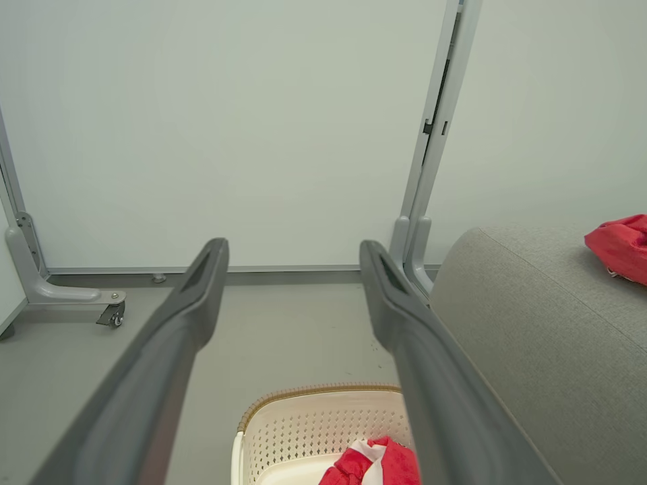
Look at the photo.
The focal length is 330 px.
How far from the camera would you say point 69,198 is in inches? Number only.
28.1
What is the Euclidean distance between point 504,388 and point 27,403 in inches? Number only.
33.8
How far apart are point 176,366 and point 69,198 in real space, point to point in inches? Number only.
34.4
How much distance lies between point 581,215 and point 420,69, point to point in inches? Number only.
28.9
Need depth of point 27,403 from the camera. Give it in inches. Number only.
21.8
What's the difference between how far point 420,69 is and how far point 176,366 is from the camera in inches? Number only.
28.1
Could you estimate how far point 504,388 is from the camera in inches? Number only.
22.8
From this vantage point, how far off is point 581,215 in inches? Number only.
43.4
